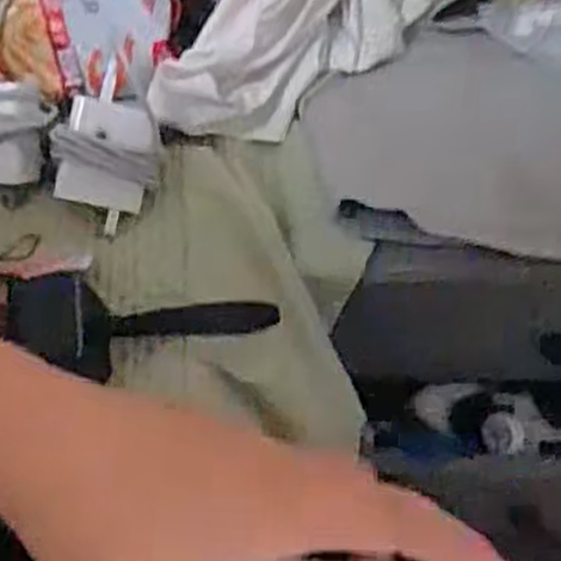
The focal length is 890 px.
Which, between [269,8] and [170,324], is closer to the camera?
[170,324]

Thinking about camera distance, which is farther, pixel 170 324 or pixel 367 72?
pixel 367 72

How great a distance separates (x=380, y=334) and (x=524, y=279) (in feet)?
0.33

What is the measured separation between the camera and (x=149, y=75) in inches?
20.98

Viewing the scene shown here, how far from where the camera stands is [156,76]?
53.4cm

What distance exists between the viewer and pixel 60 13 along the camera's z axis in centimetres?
53.8

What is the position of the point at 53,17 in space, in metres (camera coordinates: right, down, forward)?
(-0.142, -0.163, 0.538)

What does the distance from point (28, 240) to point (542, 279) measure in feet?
1.03

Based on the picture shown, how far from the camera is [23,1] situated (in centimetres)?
52.9

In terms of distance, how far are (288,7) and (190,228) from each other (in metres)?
0.16

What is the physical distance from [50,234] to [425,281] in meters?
0.23

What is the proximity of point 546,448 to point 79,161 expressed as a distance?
424mm

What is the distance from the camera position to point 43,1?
1.748 ft

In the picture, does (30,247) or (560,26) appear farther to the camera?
(560,26)

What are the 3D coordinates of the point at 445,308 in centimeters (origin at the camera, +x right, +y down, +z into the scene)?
(10.5, 1.7, 57.6)

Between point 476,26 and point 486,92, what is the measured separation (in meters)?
0.07

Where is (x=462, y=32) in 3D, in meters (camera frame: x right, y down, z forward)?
(0.131, -0.178, 0.634)

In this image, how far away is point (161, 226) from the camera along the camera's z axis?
0.54m

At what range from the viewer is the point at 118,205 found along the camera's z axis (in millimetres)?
531

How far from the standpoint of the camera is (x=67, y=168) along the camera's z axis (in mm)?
515

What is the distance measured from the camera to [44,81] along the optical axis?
56.4cm
